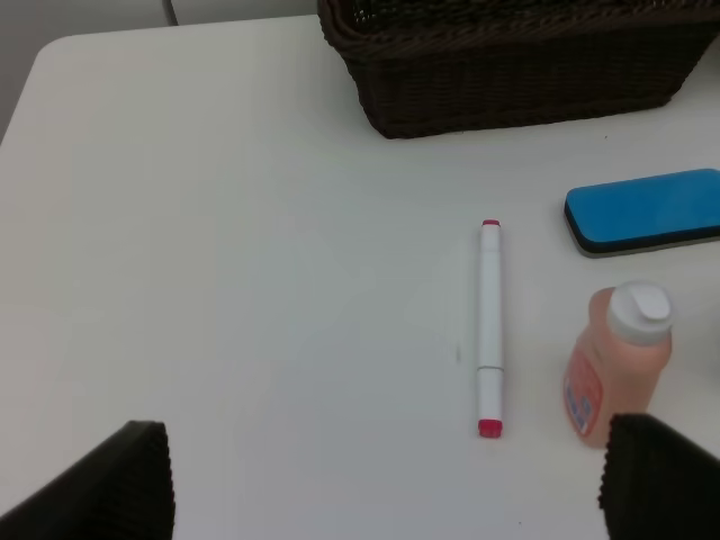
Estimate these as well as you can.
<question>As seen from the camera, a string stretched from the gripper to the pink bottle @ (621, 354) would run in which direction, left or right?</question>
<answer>right</answer>
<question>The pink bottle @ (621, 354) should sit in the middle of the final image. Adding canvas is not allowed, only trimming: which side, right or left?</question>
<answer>left</answer>
